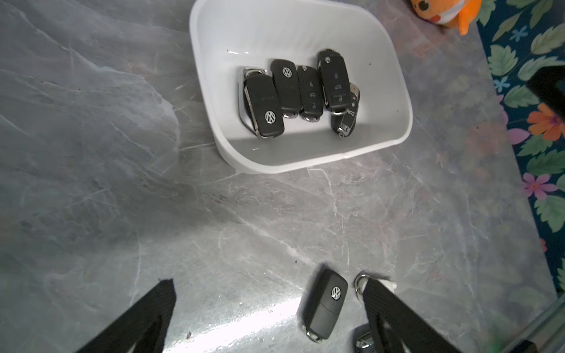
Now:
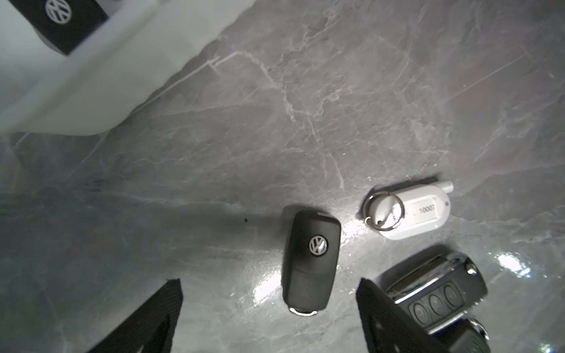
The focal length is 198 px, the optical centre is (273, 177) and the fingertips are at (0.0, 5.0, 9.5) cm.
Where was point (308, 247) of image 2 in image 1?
[331, 292]
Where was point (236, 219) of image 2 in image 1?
[290, 258]
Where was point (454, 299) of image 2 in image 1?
out of view
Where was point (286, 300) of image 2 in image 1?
[308, 324]
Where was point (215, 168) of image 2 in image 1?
[290, 222]
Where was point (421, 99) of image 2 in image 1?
[388, 234]
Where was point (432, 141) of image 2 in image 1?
[389, 257]
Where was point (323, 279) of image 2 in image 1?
[333, 317]
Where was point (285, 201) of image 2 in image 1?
[319, 259]
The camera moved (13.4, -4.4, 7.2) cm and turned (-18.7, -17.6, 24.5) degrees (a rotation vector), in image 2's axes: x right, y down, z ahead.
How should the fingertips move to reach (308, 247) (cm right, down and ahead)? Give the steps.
In image 1: (331, 292)
Lens distortion: small
With the camera's turn undone = (331, 292) rotated by (18.7, 17.6, -24.5) degrees = (428, 183)
Disparity in x = 428 - 308 = 120 px
Pixels from centre = 428 - 273 = 155 px
Depth = (focal length * move right - pixels from centre * move ahead) / disparity = (198 * 13.4 - 155 * 7.2) / 120 = (2653.2 - 1116) / 120 = 1537.2 / 120 = 12.8 cm
Right of the camera ≈ 2.2 cm
Down from the camera ≈ 4.3 cm
Offset = (right, down, depth) - fingertips = (2.2, 4.3, 12.8) - (0.0, 5.0, 9.5) = (2.2, -0.7, 3.3) cm
Is that point where the fingertips would close? no
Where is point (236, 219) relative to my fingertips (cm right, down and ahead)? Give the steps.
In image 1: (290, 258)
Lens distortion: small
With the camera's turn undone = (290, 258) rotated by (18.7, 17.6, -24.5) degrees = (371, 167)
Disparity in x = 371 - 236 = 135 px
Pixels from centre = 371 - 273 = 98 px
Depth = (focal length * move right - pixels from centre * move ahead) / disparity = (198 * 13.4 - 98 * 7.2) / 135 = (2653.2 - 705.6) / 135 = 1947.6 / 135 = 14.4 cm
Right of the camera ≈ -2.7 cm
Down from the camera ≈ 2.8 cm
Offset = (right, down, depth) - fingertips = (-2.7, 2.8, 14.4) - (0.0, 5.0, 9.5) = (-2.7, -2.2, 4.9) cm
Is that point where the fingertips would close? no
